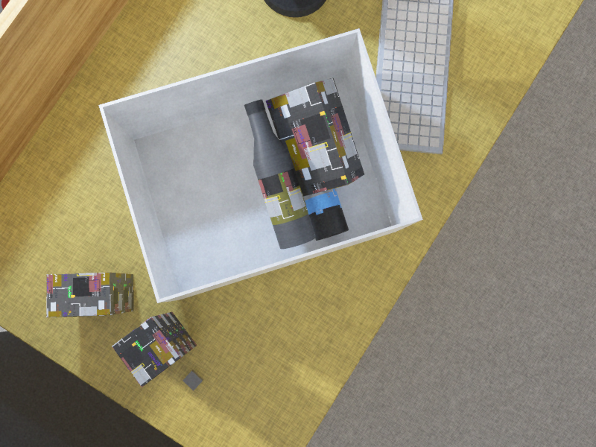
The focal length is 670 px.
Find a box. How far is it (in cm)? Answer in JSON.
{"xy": [89, 294], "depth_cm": 99.5}
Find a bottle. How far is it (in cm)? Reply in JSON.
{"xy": [279, 182], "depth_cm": 101.7}
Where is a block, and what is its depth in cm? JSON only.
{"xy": [193, 380], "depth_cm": 113.5}
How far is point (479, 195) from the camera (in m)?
2.13
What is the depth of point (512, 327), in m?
2.10
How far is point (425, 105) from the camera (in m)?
1.20
